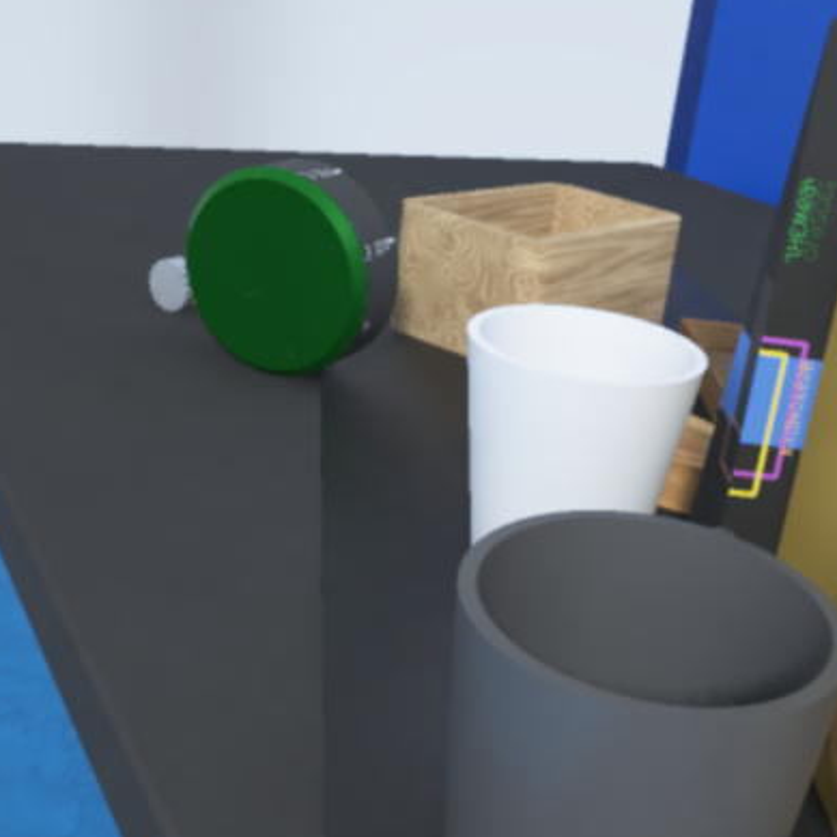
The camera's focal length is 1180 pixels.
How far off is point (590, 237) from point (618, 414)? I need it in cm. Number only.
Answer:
24.2
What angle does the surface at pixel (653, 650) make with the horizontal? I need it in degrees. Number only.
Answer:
86
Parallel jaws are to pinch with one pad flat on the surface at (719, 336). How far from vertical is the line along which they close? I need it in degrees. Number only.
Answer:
90
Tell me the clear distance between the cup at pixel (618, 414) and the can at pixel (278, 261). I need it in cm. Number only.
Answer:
11.5
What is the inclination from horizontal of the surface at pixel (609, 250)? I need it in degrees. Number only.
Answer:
90
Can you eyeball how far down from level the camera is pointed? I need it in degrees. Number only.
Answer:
22
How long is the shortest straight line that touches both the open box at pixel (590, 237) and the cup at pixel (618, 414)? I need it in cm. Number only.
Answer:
15.0
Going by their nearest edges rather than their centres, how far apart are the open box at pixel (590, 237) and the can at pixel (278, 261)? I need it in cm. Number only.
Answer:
5.2
